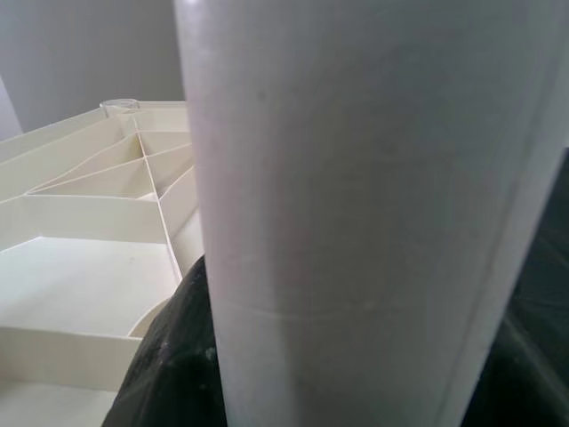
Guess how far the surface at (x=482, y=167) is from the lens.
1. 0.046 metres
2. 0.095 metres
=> 1
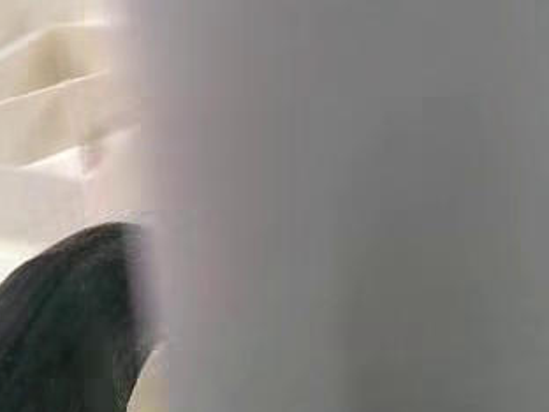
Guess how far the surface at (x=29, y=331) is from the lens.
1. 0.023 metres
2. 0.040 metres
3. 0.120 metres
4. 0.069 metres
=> 4
